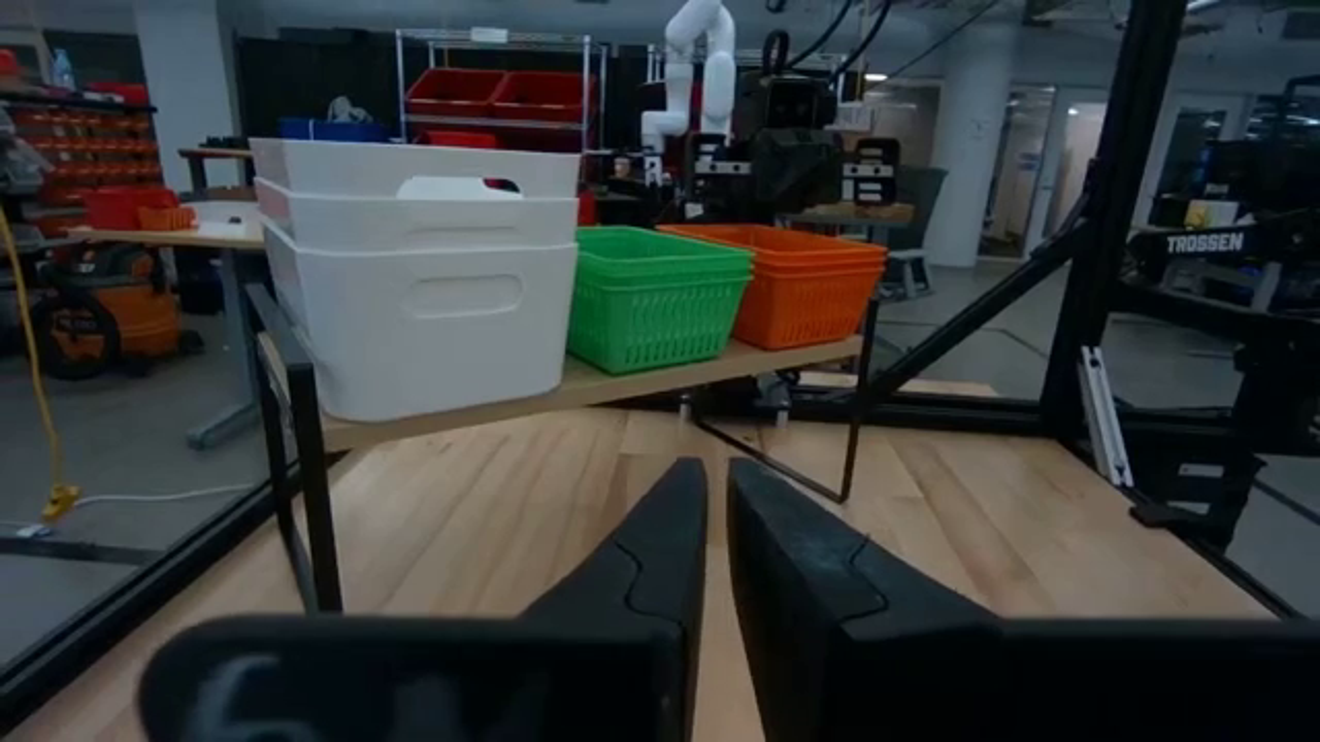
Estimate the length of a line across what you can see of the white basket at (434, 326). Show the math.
Real span ≈ 8.2 cm
Opposite edges: (407, 415), (419, 253)
Span in the image = √((419 − 407)² + (415 − 253)²) = 162 px
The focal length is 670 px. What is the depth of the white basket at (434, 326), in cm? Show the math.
Distance from the camera = focal length × real span / span in the image = 670 × 8.2 / 162 = 33.9 cm
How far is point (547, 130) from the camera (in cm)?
359.1
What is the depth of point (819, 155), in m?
0.527
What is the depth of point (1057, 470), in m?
0.661
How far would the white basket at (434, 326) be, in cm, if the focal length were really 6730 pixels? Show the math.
Distance from the camera = focal length × real span / span in the image = 6730 × 8.2 / 162 = 340.7 cm
